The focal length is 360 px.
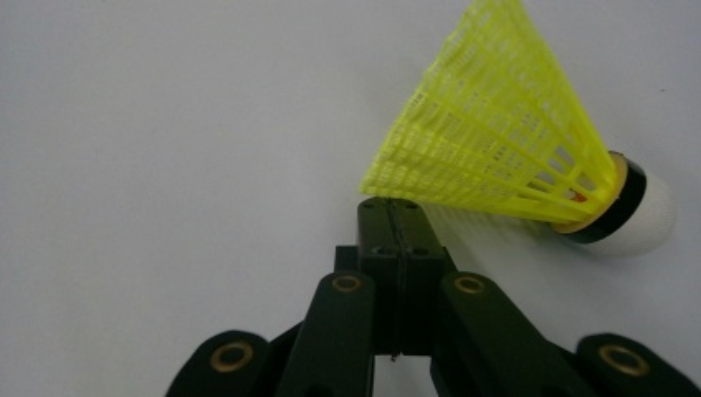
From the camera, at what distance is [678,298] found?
101mm

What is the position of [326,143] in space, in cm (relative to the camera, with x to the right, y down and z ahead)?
(-0.8, -2.0, 12.9)

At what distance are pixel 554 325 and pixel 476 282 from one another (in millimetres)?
52

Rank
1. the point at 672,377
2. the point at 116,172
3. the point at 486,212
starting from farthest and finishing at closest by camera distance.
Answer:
the point at 116,172
the point at 486,212
the point at 672,377

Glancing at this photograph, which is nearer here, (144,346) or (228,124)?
(144,346)

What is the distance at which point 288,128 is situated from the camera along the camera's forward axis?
13.3cm

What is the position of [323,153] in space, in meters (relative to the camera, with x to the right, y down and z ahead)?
(-0.009, -0.016, 0.128)

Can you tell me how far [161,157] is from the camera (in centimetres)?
13.5

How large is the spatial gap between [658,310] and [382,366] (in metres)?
0.079

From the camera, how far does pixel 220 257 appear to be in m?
0.121

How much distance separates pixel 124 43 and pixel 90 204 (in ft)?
0.237

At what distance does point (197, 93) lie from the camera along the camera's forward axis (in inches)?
5.59

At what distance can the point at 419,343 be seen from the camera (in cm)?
7.3

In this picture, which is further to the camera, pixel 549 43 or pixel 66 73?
pixel 66 73

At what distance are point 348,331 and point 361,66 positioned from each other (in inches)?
4.26

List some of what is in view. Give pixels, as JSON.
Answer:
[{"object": "yellow skirt", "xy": [488, 131]}]

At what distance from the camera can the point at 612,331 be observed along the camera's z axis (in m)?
0.100

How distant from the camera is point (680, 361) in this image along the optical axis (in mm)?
96
